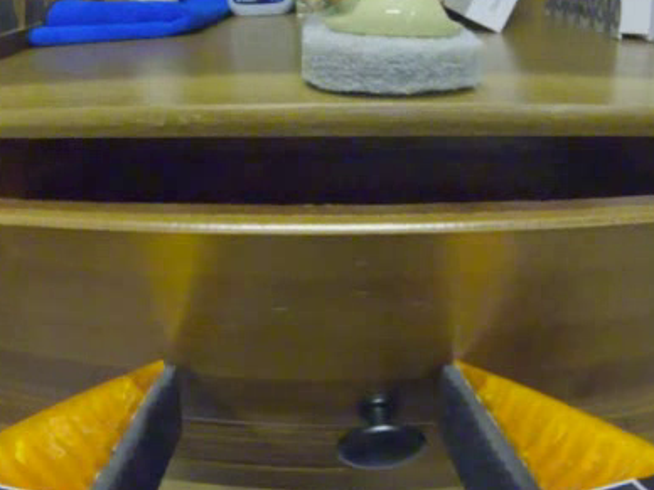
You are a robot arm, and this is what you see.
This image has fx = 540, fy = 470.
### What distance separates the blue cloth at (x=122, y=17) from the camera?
350 mm

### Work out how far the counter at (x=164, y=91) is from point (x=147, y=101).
16 mm

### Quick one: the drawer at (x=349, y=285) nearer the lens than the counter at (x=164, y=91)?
yes

